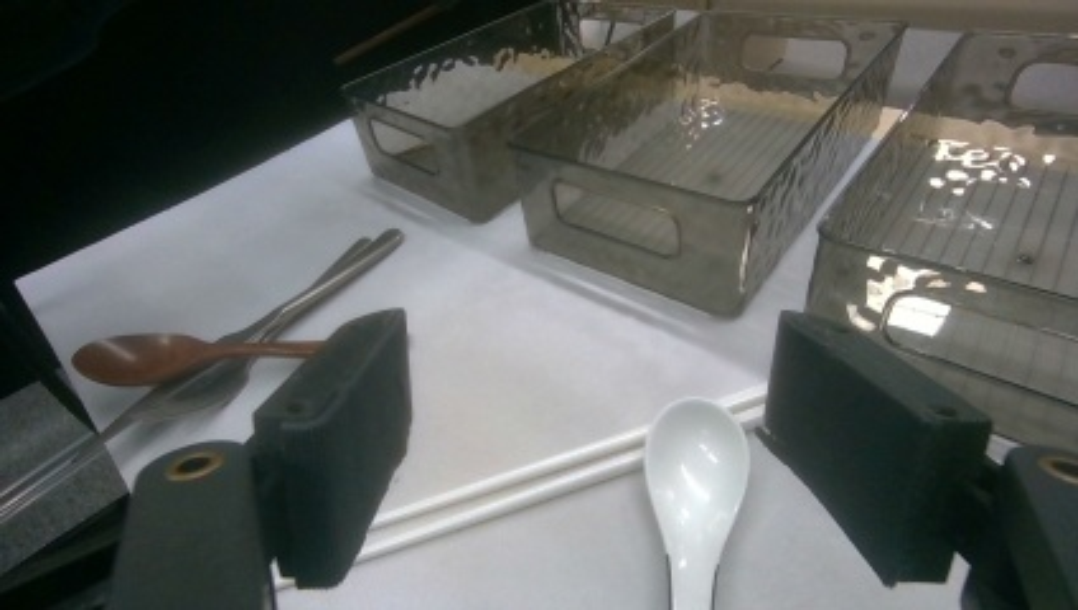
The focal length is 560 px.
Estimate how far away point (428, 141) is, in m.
0.385
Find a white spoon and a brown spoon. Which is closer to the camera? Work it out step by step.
White spoon: at (697, 446), depth ≈ 23.6 cm
Brown spoon: at (128, 359), depth ≈ 30.4 cm
Comparison: 23.6 < 30.4
Closer to the camera: white spoon
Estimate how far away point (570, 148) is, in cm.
38.4
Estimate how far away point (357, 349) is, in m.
0.080
